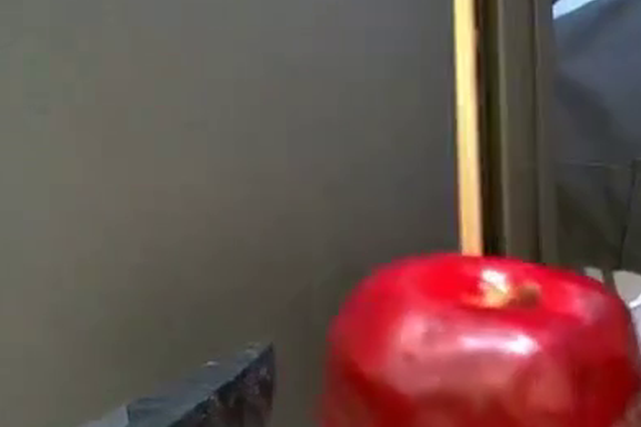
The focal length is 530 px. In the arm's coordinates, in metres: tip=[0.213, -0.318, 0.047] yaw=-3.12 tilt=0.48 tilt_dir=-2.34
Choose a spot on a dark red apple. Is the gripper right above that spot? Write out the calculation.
Dark red apple: pixel (482, 401)
Going straight down, the gripper lands at: (445, 367)
Offset right in the picture ≈ -0.002 m
Offset up in the picture ≈ -0.002 m
Picture right, in the arm's axes = (cos(yaw), sin(yaw)) = (cos(-3.12), sin(-3.12)) = (-1.000, -0.022)
Picture up, in the arm's axes = (-sin(yaw), cos(yaw)) = (0.022, -1.000)
Move = offset right · picture right + offset up · picture up = -0.002 · (-1.000, -0.022) + (-0.002) · (0.022, -1.000) = (0.002, 0.002) m
Target = tip + move = (0.213, -0.318) + (0.002, 0.002) = (0.215, -0.316) m
Distance to move = √(0.002² + 0.002²) = 0.003 m
Lined up (within 0.02 m)? 0.003 < 0.02, so yes
